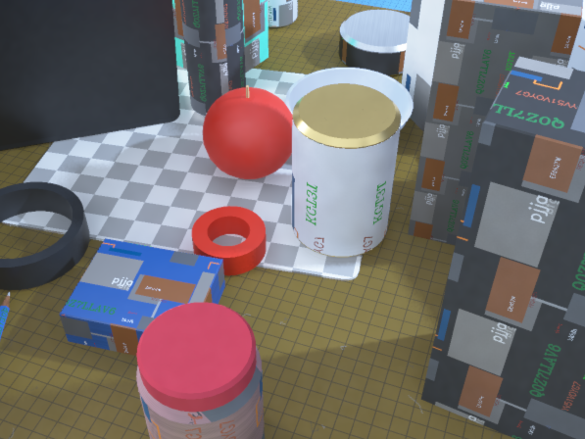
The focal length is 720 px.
From the viewpoint of this photo, pixel (x=531, y=112) is 0.32m away.
The estimated depth of the can at (x=343, y=168) from the camera is 0.48m.
The extra depth of pixel (x=170, y=274) over pixel (x=500, y=373) is 0.08m.
The range offset of the laptop at (x=24, y=33) beyond pixel (x=557, y=49) is 0.10m.
The distance between the camera and pixel (x=155, y=41) comes out to 0.58m.
By my estimate, pixel (x=388, y=3) is 2.26m from the camera.
Pixel (x=28, y=89) sits 0.58m from the camera.
